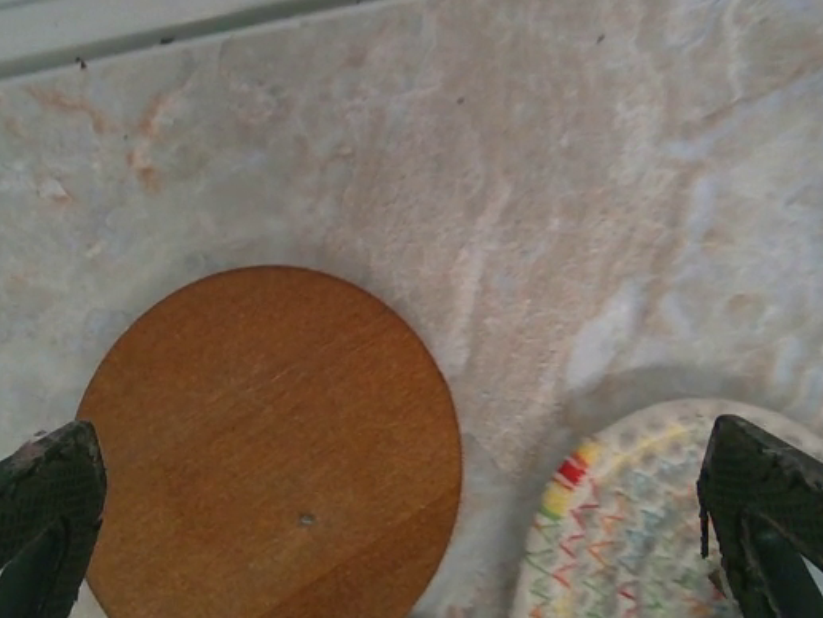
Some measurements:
Q1. In terms of the image's left and right, which way does the patterned coaster at (612, 545) go to reach the round wooden coaster at (273, 414)?
A1. left

Q2. If the robot picked up the round wooden coaster at (273, 414), which way would it have to carry it in the image to reach the patterned coaster at (612, 545), down or up?
A2. down

